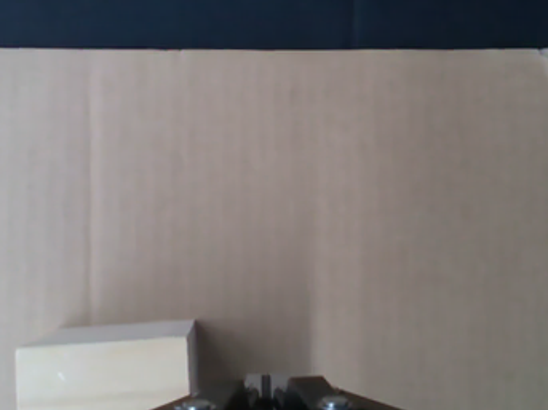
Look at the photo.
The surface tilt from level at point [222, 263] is 1 deg.
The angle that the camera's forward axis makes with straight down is 5 deg.
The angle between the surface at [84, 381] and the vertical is 89 deg.
